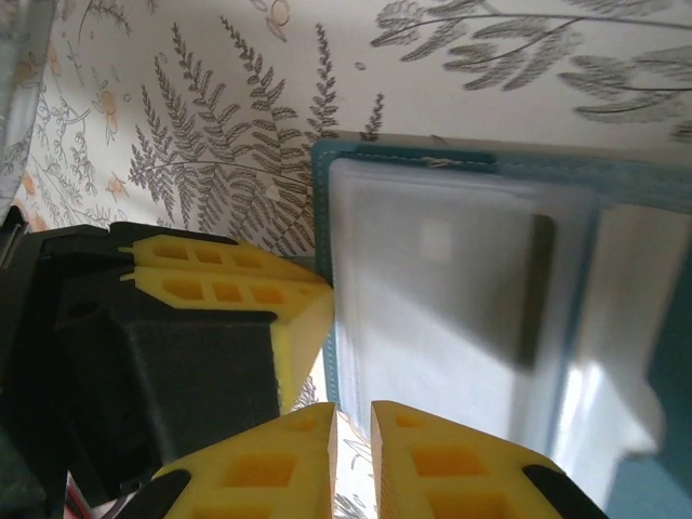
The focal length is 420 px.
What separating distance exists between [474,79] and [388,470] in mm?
86

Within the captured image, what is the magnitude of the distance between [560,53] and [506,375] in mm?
77

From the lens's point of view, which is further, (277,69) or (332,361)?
(332,361)

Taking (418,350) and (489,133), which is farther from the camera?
(418,350)

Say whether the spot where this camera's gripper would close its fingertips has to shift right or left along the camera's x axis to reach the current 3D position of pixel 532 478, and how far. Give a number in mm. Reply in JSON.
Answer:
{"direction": "right", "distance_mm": 25}

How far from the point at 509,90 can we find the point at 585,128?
0.019m

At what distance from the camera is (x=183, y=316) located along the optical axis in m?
0.098

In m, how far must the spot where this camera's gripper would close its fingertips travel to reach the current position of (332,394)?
0.079

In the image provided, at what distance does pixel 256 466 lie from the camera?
7.1 centimetres

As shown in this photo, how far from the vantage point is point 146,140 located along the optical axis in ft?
0.642

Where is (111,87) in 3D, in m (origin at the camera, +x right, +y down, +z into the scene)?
(-0.114, -0.082, 0.200)

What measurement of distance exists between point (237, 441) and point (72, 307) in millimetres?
52

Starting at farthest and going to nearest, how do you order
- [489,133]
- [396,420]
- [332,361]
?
1. [332,361]
2. [489,133]
3. [396,420]

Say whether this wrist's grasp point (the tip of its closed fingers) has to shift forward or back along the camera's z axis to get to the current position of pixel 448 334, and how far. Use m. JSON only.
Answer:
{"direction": "forward", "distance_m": 0.025}

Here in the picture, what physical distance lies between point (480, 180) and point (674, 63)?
0.041 m

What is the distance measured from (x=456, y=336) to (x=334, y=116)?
0.074 meters

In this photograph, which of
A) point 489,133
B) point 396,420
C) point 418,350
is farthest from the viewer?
point 418,350

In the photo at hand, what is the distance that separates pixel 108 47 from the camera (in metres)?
0.190

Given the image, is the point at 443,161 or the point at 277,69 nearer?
the point at 443,161

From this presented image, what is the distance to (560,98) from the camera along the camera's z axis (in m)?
0.090

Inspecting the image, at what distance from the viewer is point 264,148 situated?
5.92 inches

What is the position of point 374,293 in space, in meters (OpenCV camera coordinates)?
(0.008, 0.011, 0.132)

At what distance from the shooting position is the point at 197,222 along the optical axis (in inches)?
7.56

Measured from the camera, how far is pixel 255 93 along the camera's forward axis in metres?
0.144

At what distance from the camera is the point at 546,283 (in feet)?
0.321

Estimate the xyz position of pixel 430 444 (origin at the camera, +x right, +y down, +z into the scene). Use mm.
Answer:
(14, 31, 71)

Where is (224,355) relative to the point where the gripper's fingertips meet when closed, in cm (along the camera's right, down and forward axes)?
(-3.2, -1.2, 1.2)
